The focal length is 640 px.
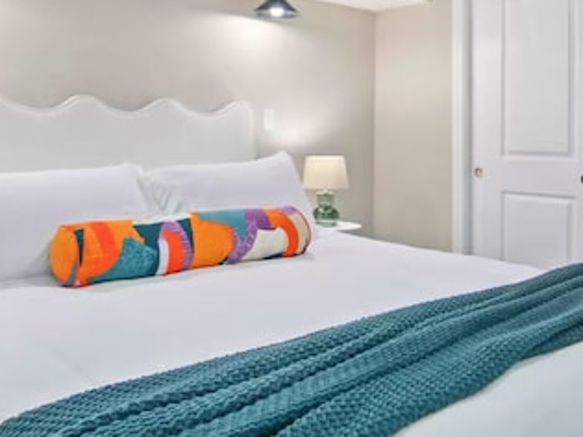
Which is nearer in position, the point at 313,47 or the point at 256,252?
the point at 256,252

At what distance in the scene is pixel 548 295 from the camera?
1841 millimetres

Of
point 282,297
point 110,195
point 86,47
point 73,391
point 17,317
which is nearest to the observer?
point 73,391

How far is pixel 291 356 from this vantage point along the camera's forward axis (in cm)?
133

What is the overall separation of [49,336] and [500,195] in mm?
2956

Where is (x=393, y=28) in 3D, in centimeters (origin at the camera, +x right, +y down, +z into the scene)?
(64, -121, 415)

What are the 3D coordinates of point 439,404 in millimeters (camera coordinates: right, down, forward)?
(256, 327, 1207)

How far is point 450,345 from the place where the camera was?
1.45 m

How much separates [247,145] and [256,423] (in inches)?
98.7

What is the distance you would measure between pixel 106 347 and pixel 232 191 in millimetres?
1346

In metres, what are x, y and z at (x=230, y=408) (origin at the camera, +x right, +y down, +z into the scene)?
(-0.11, 0.32, 1.10)

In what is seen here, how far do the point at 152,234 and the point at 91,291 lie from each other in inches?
12.9

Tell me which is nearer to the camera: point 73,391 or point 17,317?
point 73,391

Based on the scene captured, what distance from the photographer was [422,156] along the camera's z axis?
4.08 m

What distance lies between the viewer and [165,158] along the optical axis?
3.08 meters

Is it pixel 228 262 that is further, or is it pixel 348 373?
pixel 228 262

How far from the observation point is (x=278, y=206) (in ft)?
9.16

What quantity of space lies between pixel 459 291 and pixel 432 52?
7.58 ft

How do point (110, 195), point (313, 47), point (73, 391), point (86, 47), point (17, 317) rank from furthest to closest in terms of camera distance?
point (313, 47)
point (86, 47)
point (110, 195)
point (17, 317)
point (73, 391)

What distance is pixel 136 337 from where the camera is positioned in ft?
4.95

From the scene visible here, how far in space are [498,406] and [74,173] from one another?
5.41 ft

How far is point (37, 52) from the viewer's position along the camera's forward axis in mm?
2681

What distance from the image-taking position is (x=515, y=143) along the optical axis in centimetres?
374
